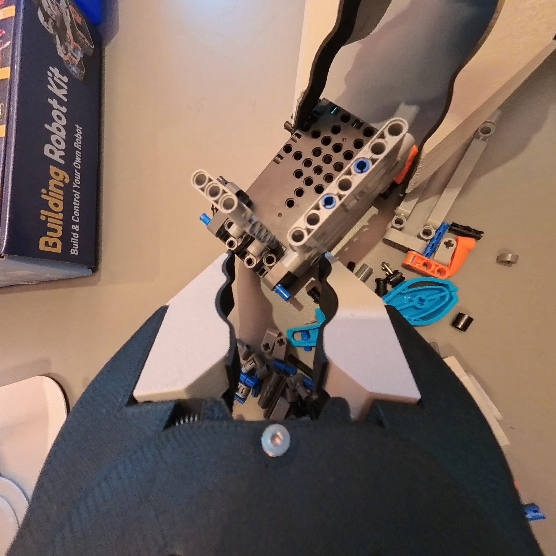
How far into the scene is the spot at (422, 345), counting from the camera in metres? Tell me briefly. Answer: Maybe 0.075 meters.
Which has the lower depth value, the spot at (161, 298) or the spot at (169, 356)? Tell me briefly. Answer: The spot at (169, 356), it seems.
How far does the camera sit from the spot at (305, 76) in metres? Answer in a sentence. Answer: I'd estimate 0.118 meters.
What's the depth to the spot at (149, 367) in metres? Tell me briefly. Answer: Roughly 0.068 meters from the viewpoint.
Could you estimate how far the spot at (307, 1) is from the camera in metres? Tell me briefly. Answer: Depth: 0.103 meters.
How far does the spot at (307, 1) sit from the spot at (169, 356) in metres? Tell me briefly. Answer: 0.157 meters
